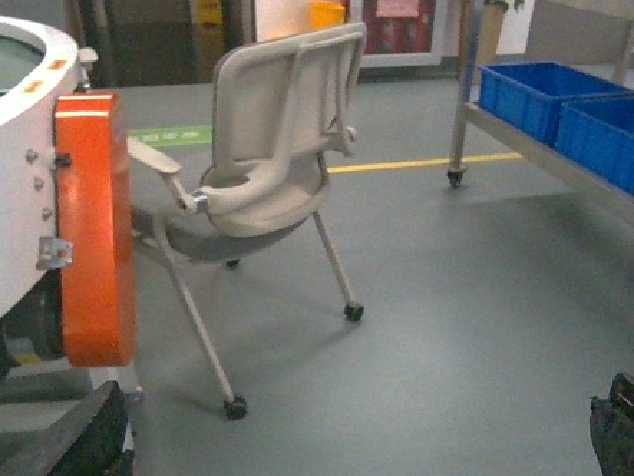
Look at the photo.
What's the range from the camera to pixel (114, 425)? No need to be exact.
Roughly 0.10 m from the viewpoint.
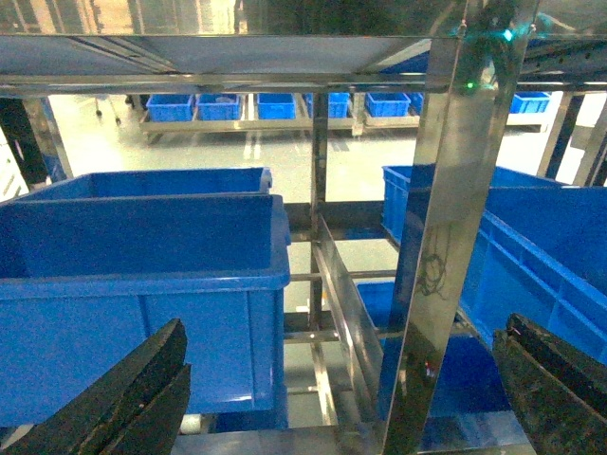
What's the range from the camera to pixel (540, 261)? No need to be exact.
Roughly 0.40 m from the viewpoint.
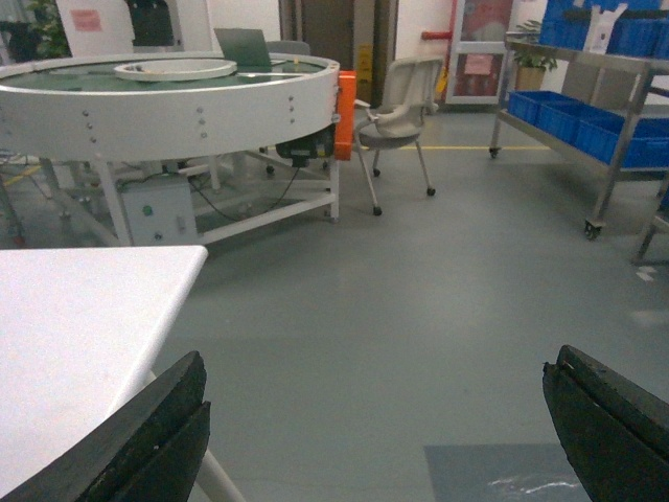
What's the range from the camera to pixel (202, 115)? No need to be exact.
Roughly 1.52 m from the viewpoint.
